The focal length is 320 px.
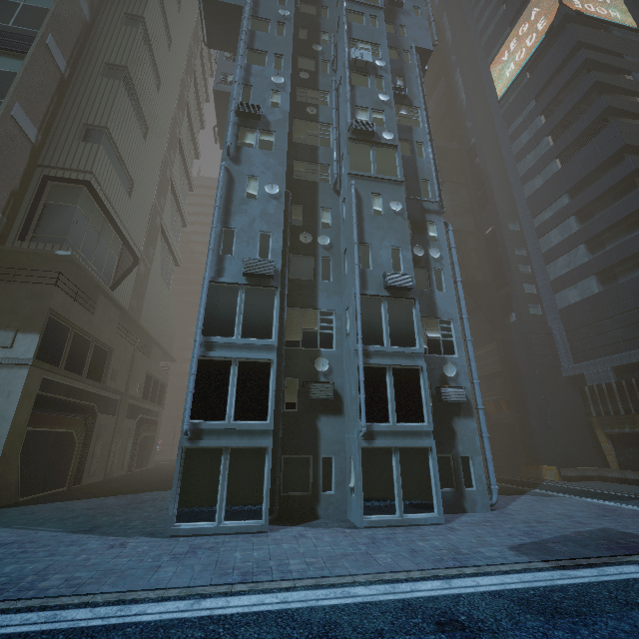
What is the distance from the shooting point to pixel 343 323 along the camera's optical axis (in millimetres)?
14414

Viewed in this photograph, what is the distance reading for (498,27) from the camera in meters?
37.7

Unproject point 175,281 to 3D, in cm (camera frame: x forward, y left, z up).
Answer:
(7638, 3449, 919)

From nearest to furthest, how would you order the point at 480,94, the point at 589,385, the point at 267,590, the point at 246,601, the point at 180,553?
the point at 246,601, the point at 267,590, the point at 180,553, the point at 589,385, the point at 480,94

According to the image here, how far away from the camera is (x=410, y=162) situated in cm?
1917

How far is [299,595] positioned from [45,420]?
17.3 metres

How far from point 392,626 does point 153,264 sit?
3271cm

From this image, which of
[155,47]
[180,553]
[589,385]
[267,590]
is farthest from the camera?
[155,47]

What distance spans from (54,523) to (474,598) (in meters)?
13.2

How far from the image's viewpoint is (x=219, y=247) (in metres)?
13.2

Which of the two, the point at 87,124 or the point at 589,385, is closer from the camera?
the point at 87,124

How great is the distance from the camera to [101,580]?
6.56 m

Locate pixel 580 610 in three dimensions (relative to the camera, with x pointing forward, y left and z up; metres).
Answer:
(5.54, -4.53, -5.05)

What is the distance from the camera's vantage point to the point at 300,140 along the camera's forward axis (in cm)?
1831

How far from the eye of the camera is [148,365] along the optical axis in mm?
31172

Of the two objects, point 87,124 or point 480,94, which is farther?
point 480,94

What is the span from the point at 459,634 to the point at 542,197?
3534 centimetres

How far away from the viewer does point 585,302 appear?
82.9 feet

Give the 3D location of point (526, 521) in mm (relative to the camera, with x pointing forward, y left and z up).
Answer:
(11453, -7427, -7248)

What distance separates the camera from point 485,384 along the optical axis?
30.8 metres

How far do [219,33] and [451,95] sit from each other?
30.9 meters

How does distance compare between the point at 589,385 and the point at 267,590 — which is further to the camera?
the point at 589,385

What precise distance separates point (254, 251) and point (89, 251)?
14.4 metres
